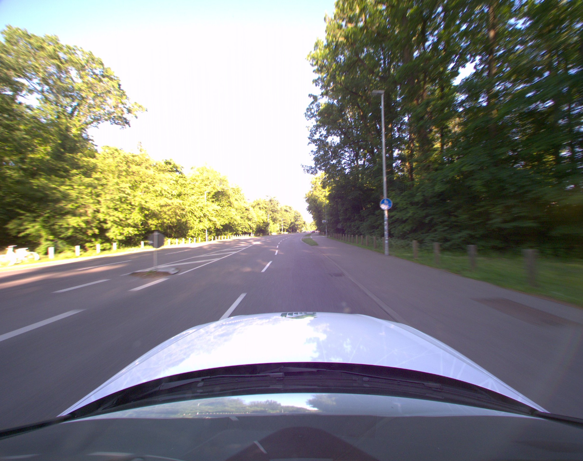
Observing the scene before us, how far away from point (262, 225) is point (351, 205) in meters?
49.9

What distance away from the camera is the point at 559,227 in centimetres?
771

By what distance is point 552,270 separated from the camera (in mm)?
6214

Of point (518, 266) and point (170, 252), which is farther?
point (170, 252)

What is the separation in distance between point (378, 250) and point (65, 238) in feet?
85.4

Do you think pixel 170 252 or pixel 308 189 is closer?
pixel 170 252

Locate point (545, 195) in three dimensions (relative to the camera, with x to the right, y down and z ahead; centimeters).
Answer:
(857, -115, 749)

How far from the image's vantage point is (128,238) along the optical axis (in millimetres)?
23200

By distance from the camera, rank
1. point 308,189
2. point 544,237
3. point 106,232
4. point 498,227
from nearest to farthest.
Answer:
1. point 544,237
2. point 498,227
3. point 106,232
4. point 308,189

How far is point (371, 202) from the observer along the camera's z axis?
27840mm

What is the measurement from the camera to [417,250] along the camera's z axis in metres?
9.89

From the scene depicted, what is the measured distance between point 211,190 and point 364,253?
3339 centimetres

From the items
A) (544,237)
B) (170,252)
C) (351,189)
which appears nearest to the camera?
(544,237)

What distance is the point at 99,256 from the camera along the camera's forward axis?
14782 mm

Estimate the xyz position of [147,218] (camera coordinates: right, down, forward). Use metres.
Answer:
(-17.40, -1.23, 25.67)

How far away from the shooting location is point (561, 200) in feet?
22.8

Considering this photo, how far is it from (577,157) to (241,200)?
225ft

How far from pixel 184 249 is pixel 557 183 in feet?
71.8

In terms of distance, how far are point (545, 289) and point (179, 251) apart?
1878cm

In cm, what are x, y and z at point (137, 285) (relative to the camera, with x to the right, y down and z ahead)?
(-460, 162, 637)

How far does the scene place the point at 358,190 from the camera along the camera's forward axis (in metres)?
24.2

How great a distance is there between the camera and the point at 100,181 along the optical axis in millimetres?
20004

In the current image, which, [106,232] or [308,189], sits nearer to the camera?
[106,232]
